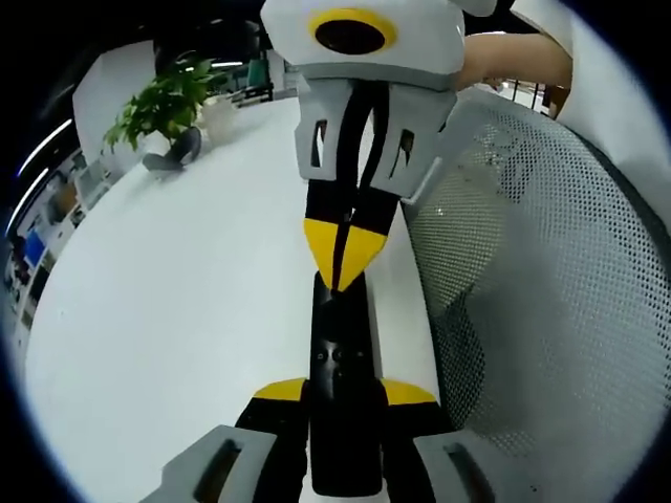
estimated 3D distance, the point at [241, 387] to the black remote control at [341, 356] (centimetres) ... 7.4
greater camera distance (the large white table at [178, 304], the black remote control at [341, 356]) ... large white table
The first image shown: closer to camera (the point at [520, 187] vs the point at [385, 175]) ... point at [385, 175]
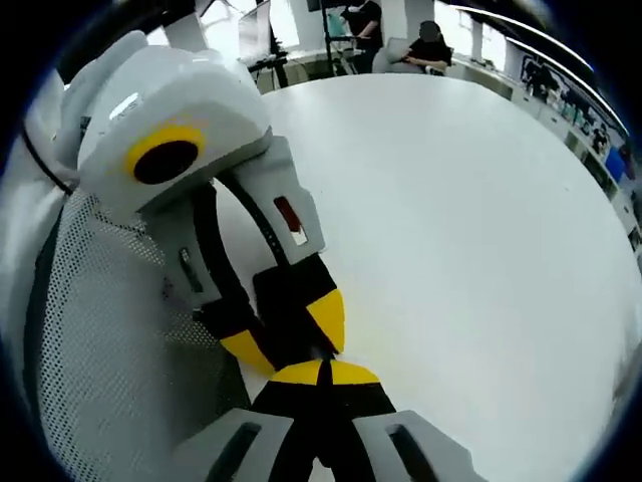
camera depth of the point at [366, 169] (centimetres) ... 23.6
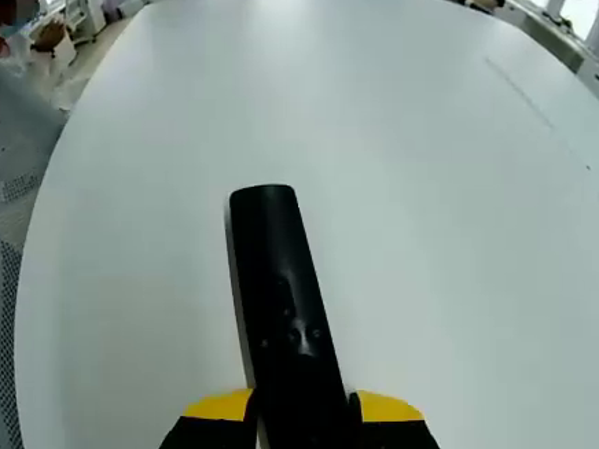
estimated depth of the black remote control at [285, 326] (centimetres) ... 11.7
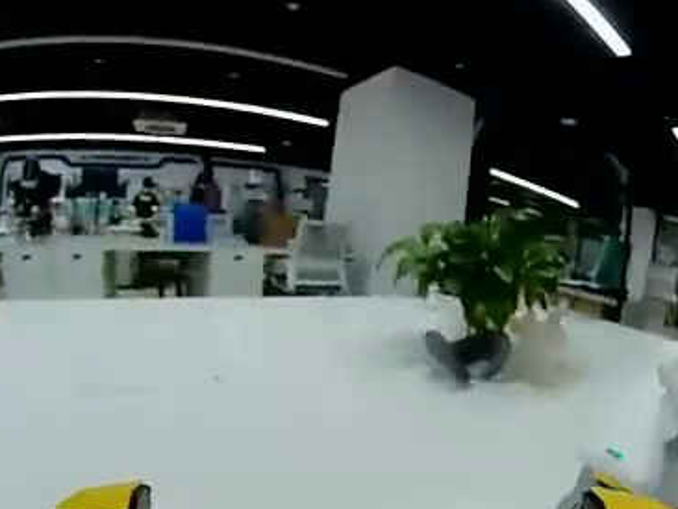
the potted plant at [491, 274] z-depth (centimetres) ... 69.0
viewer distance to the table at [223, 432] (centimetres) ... 42.5
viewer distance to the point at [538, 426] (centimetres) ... 48.3
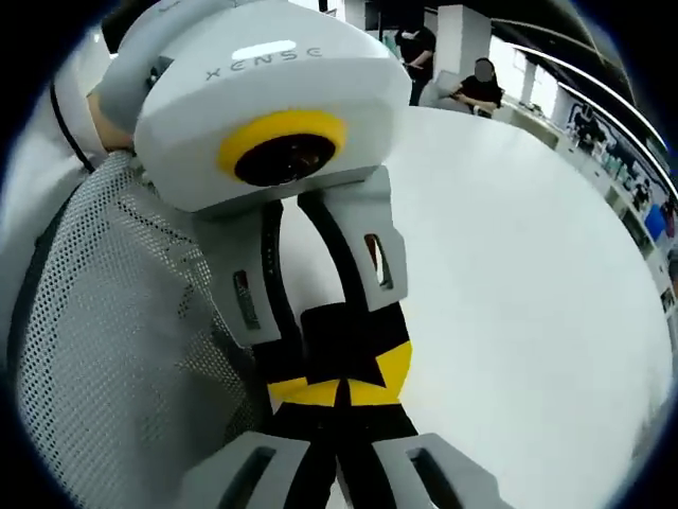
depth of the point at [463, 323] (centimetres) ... 16.1
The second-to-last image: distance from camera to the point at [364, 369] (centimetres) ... 68.0
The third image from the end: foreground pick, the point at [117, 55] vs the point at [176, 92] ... point at [176, 92]
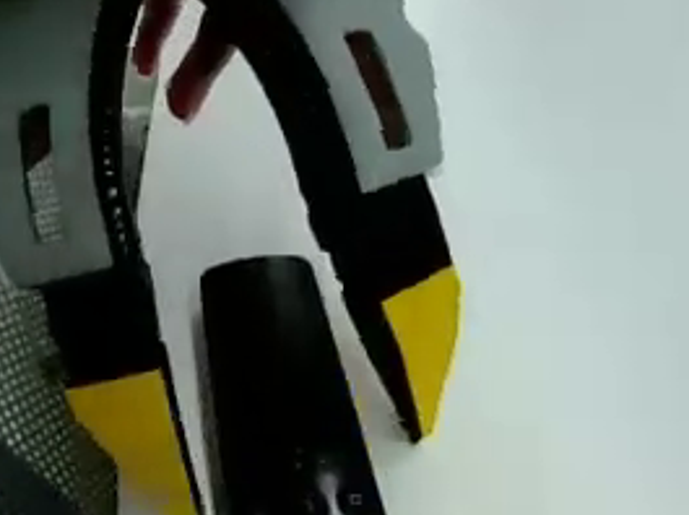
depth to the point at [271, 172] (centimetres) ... 22.4
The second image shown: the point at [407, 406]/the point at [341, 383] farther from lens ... point at [407, 406]
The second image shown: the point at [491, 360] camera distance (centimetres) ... 11.6
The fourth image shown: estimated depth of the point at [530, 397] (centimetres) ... 59.3
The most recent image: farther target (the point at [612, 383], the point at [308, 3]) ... point at [612, 383]
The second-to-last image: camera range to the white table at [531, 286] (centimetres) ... 17.5
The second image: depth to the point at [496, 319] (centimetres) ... 13.2
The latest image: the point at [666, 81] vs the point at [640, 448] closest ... point at [640, 448]
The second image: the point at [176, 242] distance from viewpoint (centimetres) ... 9.9
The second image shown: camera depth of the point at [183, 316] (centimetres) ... 17.5
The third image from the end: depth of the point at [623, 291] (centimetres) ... 150.7
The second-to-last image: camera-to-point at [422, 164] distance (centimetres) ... 30.7
